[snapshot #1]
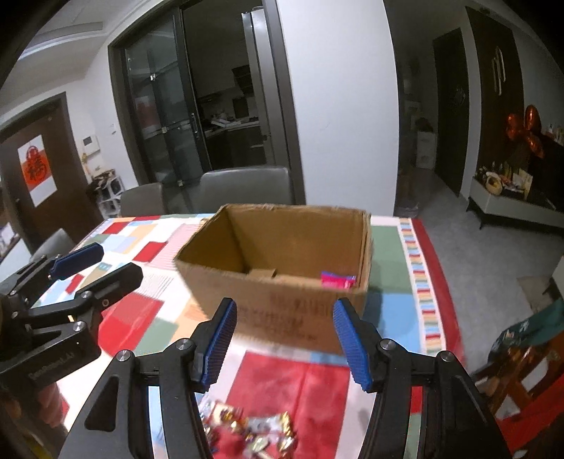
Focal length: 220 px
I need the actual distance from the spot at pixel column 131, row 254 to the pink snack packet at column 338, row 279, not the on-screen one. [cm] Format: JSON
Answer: {"estimate_cm": 62.5}
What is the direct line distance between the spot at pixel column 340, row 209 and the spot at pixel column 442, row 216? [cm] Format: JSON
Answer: {"estimate_cm": 203.1}
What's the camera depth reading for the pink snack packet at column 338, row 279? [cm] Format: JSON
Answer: {"estimate_cm": 34.8}
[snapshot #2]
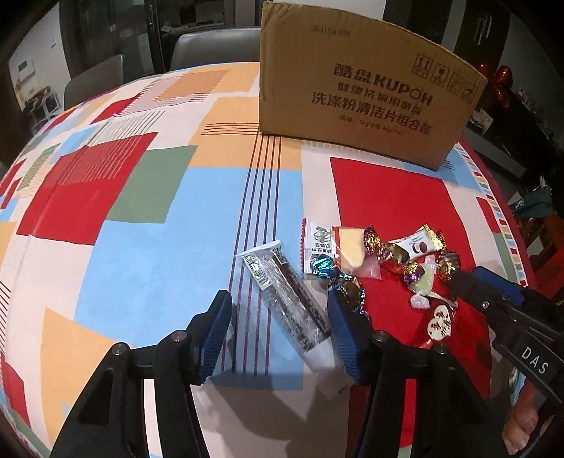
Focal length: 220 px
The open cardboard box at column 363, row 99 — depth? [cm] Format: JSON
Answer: {"estimate_cm": 16.4}
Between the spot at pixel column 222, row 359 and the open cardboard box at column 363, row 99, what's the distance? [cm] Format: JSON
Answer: {"estimate_cm": 24.2}
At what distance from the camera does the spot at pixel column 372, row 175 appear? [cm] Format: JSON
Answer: {"estimate_cm": 20.2}
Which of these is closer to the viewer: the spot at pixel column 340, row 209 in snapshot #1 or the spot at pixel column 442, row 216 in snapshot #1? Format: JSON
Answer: {"estimate": "spot at pixel column 340, row 209 in snapshot #1"}
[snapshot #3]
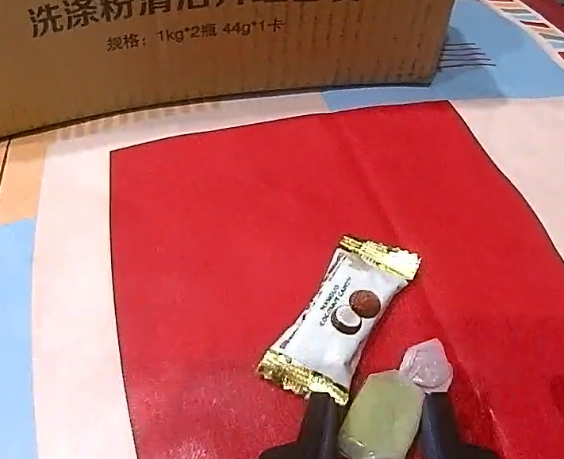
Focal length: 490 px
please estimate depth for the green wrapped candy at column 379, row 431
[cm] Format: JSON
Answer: {"estimate_cm": 11.2}
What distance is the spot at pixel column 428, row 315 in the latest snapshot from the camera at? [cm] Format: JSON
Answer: {"estimate_cm": 14.6}
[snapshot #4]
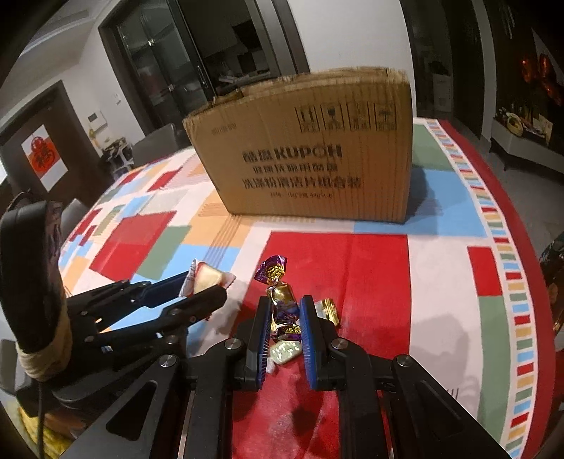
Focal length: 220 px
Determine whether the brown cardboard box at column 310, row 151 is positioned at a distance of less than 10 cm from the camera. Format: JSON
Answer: {"estimate": false}
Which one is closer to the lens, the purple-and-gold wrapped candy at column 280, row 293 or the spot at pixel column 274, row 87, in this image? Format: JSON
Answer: {"estimate": "purple-and-gold wrapped candy at column 280, row 293"}
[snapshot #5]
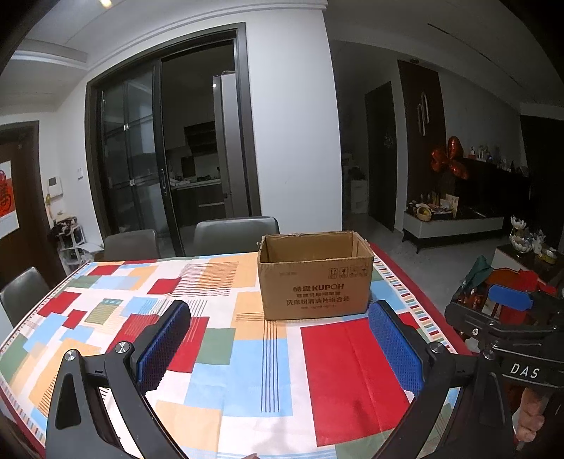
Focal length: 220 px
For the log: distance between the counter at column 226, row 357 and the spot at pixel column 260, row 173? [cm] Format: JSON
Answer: {"estimate_cm": 127.5}
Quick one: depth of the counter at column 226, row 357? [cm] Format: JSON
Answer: {"estimate_cm": 37.4}
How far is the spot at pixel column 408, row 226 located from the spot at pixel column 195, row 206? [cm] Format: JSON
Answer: {"estimate_cm": 322.0}
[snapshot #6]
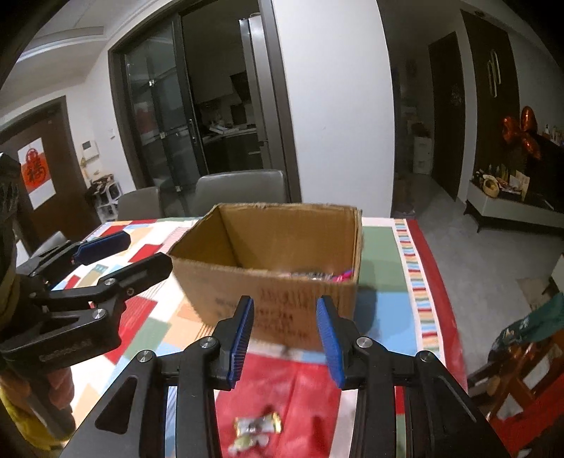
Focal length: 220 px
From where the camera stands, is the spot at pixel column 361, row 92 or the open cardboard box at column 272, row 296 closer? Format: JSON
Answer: {"estimate": "open cardboard box at column 272, row 296"}
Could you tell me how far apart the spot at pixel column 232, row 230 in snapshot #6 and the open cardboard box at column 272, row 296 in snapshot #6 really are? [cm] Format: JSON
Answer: {"estimate_cm": 19.5}
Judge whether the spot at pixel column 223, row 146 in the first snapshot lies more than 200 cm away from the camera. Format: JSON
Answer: {"estimate": true}
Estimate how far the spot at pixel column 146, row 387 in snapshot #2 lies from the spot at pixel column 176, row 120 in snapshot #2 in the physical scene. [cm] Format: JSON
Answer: {"estimate_cm": 30.7}
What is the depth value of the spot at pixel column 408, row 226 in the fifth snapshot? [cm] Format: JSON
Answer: {"estimate_cm": 225.8}
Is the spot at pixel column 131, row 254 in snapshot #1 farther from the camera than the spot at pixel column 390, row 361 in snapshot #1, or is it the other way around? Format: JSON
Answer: {"estimate": "spot at pixel column 131, row 254 in snapshot #1"}
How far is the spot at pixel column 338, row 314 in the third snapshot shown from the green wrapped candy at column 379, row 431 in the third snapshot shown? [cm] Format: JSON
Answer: {"estimate_cm": 3.5}
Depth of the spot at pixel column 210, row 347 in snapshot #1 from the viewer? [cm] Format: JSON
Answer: {"estimate_cm": 7.7}
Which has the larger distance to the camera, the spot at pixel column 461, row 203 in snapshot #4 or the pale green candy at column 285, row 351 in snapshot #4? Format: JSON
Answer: {"estimate": "spot at pixel column 461, row 203 in snapshot #4"}
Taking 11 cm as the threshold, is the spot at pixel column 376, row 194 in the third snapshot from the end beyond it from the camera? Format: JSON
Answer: {"estimate": true}
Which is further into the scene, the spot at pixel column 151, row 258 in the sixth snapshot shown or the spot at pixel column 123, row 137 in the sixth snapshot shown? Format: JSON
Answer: {"estimate": "spot at pixel column 123, row 137 in the sixth snapshot shown"}
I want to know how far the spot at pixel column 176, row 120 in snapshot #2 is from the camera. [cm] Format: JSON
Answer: {"estimate_cm": 24.5}
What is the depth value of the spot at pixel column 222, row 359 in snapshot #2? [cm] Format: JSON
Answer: {"estimate_cm": 11.3}
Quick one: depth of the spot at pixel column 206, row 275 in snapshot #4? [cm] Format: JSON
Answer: {"estimate_cm": 16.7}
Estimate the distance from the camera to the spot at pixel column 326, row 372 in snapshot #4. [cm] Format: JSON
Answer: {"estimate_cm": 6.4}
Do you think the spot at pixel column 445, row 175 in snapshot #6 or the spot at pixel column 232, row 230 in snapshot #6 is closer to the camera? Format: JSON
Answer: {"estimate": "spot at pixel column 232, row 230 in snapshot #6"}
